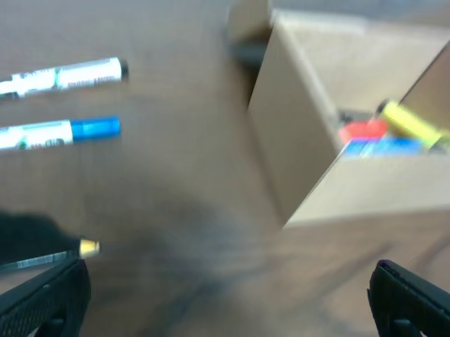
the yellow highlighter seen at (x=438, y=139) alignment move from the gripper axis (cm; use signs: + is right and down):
[20.1, 2.9]
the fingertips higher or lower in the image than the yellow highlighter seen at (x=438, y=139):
lower
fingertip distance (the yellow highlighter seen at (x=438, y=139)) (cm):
28.5
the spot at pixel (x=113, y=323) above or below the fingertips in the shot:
below
